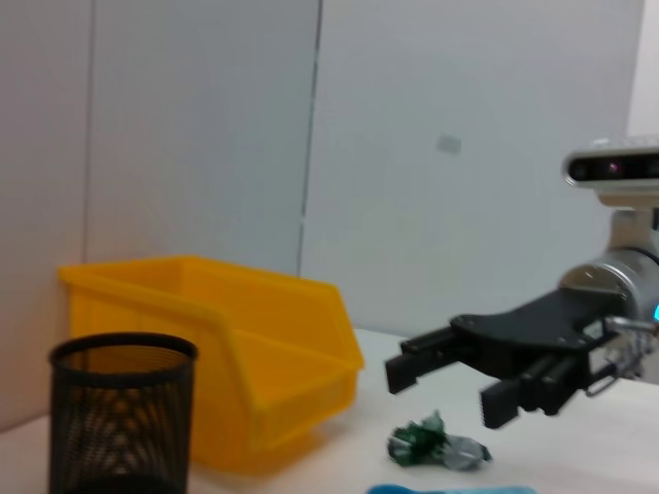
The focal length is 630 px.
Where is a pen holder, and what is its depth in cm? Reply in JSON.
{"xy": [122, 385], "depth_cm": 33.0}
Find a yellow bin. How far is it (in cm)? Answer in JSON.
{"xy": [280, 364], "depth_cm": 55.3}
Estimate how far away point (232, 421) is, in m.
0.423
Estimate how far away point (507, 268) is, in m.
0.801
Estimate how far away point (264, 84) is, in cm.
75.8
